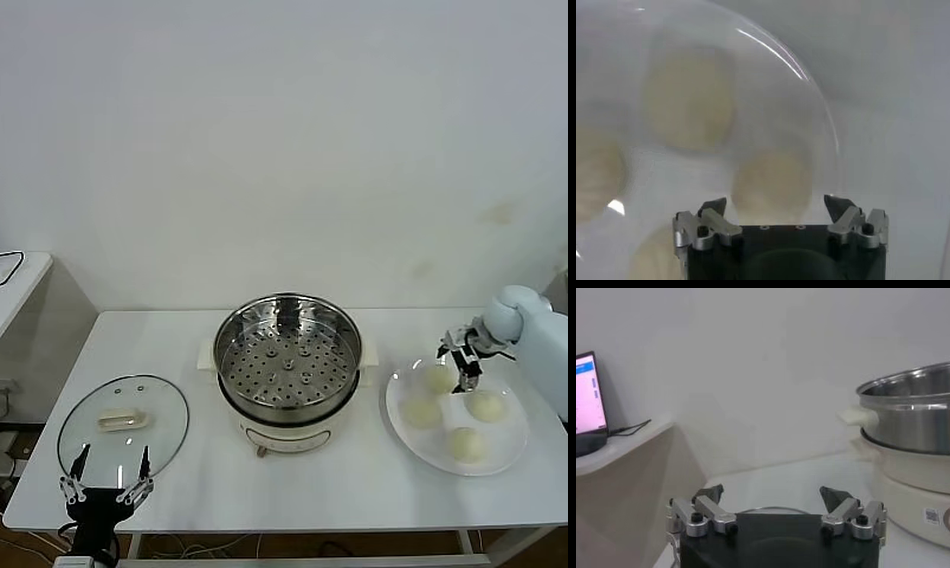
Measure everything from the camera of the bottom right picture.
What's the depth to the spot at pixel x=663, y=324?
about 70.8 centimetres
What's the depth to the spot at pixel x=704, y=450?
about 78.9 centimetres
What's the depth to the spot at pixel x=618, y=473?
about 84.5 centimetres
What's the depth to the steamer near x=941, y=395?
about 28.1 centimetres
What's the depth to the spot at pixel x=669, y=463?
about 81.5 centimetres
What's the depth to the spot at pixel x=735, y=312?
about 67.7 centimetres
